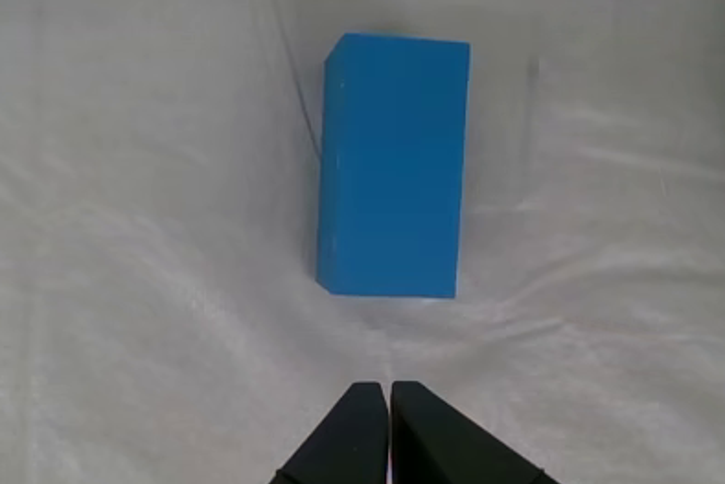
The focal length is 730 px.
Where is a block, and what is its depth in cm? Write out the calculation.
Location: (396, 92)
Opposite edges: (385, 295), (398, 37)
Span in pixels = sqrt((398 - 385)^2 + (295 - 37)^2) = 258 px
Actual span ≈ 7.8 cm
Depth = focal length * actual span / span in pixels = 730 * 7.8 / 258 = 22.1 cm
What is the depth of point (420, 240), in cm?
22.5
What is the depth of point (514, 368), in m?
0.27
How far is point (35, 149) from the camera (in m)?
0.24
